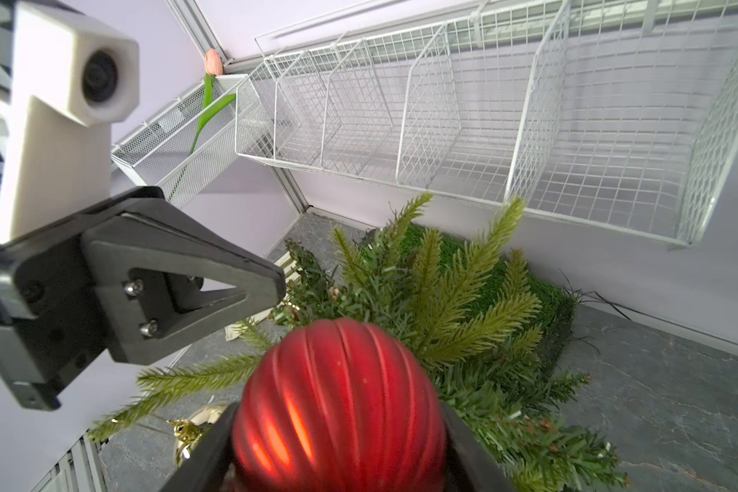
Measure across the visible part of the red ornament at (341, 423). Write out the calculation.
Physical size ≈ 4.9 cm
Opposite edges: (233, 423), (442, 423)
Size in pixels = 442 - 233 = 209 px
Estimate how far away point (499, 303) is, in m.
0.19
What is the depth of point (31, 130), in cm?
10.3
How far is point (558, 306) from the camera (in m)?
0.44
